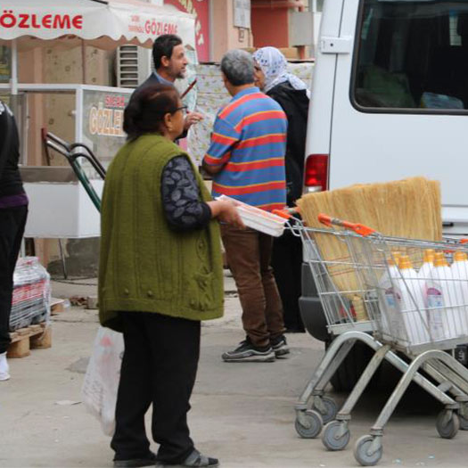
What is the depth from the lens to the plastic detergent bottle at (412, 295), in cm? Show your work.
Opposite edges: (405, 255), (419, 344)
Physical size parallel to the image plane ≈ 37.6 cm
Apparent size = sqrt((419 - 405)^2 + (344 - 255)^2) = 90 px
Focal length ≈ 2880 px
Depth = focal length * physical size / apparent size = 2880 * 37.6 / 90 = 1203.2 cm
